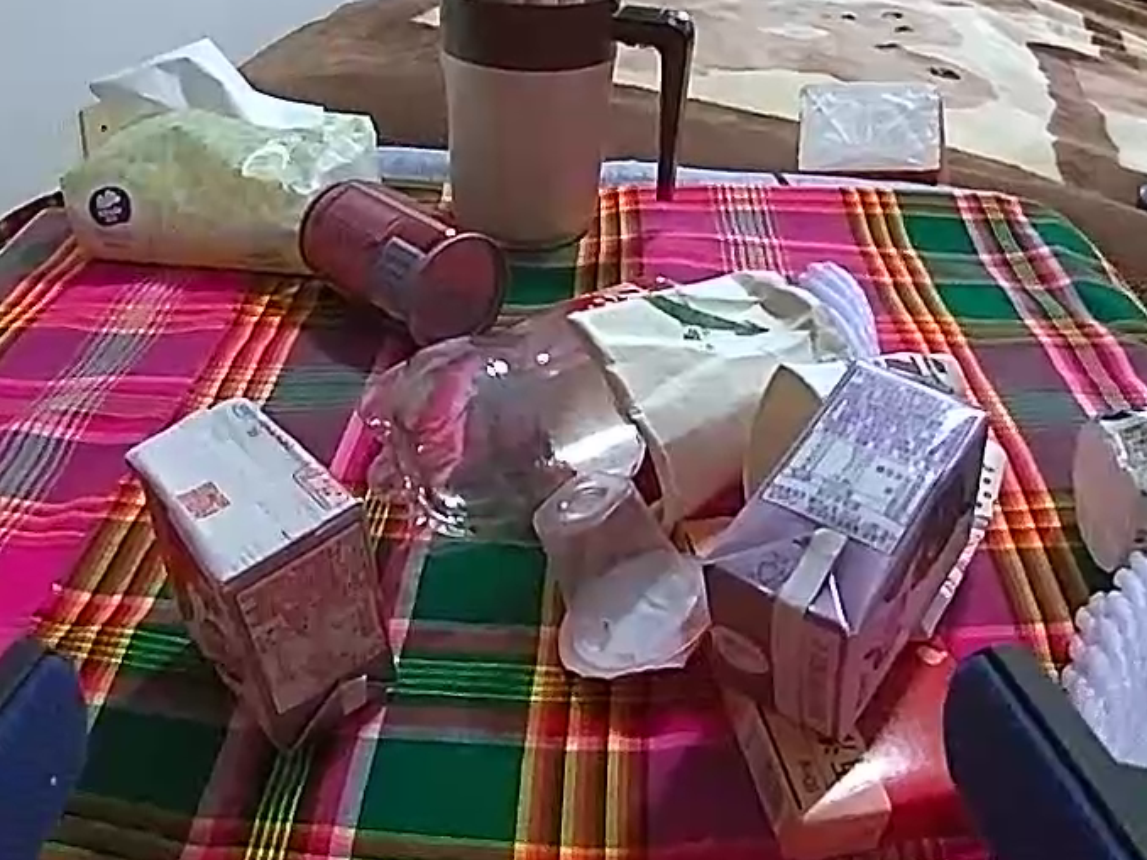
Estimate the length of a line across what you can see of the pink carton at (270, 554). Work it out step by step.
Actual size ≈ 8.0 cm
Edges: (216, 405), (329, 717)
Size in pixels = √((329 - 216)² + (717 - 405)²) = 332 px
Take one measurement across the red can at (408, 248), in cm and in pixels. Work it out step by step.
Actual size ≈ 4.3 cm
Edges: (377, 310), (428, 212)
Size in pixels = √((428 - 377)² + (310 - 212)²) = 110 px
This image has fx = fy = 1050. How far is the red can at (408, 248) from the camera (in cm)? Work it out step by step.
Distance from the camera = focal length × actual size / size in pixels = 1050 × 4.3 / 110 = 41.0 cm
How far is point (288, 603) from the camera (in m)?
0.21
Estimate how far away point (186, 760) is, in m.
0.24
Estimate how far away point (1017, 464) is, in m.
0.34
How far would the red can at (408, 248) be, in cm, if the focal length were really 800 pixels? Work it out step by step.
Distance from the camera = focal length × actual size / size in pixels = 800 × 4.3 / 110 = 31.3 cm
